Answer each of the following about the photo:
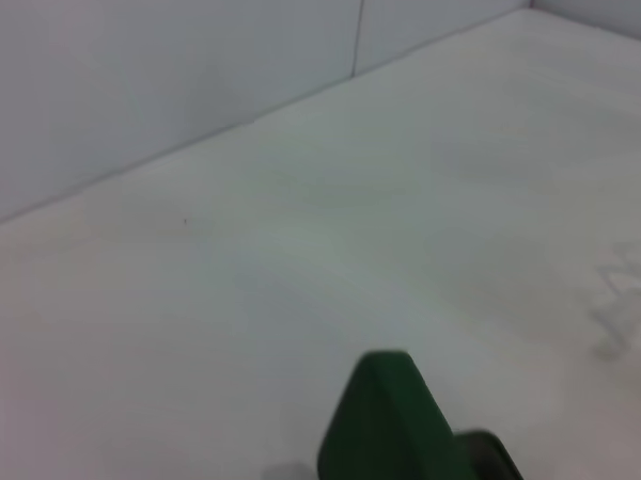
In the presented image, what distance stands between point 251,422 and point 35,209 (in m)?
0.20

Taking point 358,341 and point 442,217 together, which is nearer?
point 358,341

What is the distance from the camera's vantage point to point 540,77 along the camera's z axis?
665 mm

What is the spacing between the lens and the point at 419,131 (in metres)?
0.54

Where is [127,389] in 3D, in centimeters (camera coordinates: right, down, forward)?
(-8.8, 6.8, 29.7)

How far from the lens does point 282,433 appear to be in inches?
11.29

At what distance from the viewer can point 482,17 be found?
0.77m

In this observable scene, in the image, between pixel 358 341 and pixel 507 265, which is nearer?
pixel 358 341

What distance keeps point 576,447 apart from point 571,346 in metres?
0.07

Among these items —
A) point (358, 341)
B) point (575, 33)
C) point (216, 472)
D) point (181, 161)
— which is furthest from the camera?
point (575, 33)

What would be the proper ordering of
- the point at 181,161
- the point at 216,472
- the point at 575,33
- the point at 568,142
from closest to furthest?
1. the point at 216,472
2. the point at 181,161
3. the point at 568,142
4. the point at 575,33

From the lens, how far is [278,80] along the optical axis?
0.52 m

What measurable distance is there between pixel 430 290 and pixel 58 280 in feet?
0.67

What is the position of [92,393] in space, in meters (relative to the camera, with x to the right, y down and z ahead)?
(-0.103, 0.069, 0.294)

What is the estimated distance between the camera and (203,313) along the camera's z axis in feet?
1.12

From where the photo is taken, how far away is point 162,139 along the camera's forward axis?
0.45 meters

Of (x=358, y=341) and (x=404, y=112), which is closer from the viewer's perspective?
(x=358, y=341)

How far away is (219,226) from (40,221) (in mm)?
105

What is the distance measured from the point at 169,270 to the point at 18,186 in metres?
0.10

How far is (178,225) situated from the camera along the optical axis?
15.75 inches

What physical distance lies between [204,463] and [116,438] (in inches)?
1.54

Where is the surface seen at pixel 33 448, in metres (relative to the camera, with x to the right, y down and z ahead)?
(-0.118, 0.086, 0.268)

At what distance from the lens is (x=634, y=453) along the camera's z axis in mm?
300
